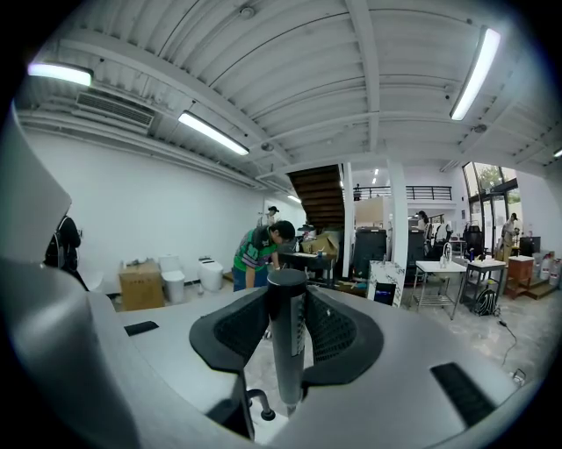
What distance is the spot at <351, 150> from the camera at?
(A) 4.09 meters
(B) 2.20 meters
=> B
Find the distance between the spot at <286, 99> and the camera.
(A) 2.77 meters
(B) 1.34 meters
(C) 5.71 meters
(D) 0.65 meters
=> B
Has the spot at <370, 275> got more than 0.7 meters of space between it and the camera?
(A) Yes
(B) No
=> A
